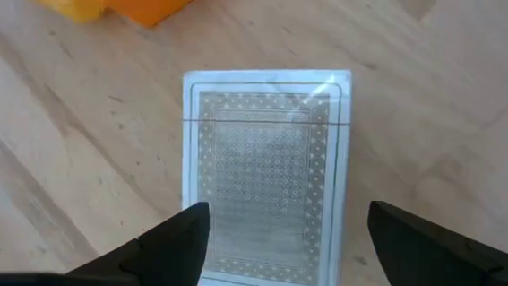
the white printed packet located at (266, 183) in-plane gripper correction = Left by 8 mm and up by 8 mm.
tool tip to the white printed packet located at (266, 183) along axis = 9 mm.
